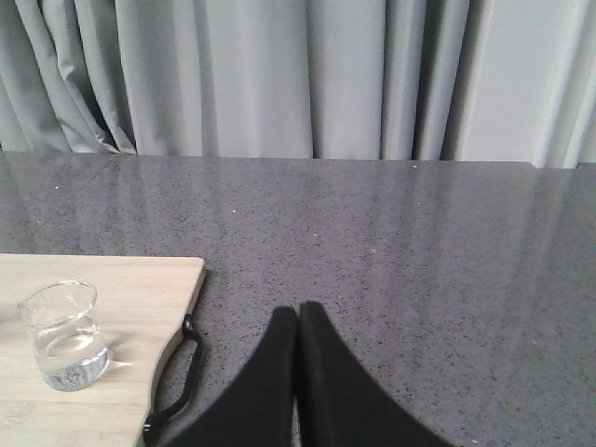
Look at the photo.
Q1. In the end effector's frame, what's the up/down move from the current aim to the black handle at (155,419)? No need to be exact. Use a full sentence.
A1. Viewed through the wrist-mounted camera, the black handle at (155,419) is displaced vertically from the gripper's boresight by 162mm down.

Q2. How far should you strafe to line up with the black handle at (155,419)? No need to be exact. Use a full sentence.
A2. Centering the tool tip on the black handle at (155,419) calls for a sideways translation of 95mm left.

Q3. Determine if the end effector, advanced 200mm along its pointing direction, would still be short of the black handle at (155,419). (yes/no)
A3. no

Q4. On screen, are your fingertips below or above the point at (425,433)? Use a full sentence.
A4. The fingertips appear above the point at (425,433) in the camera image.

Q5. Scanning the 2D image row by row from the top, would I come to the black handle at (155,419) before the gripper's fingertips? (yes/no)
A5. No.

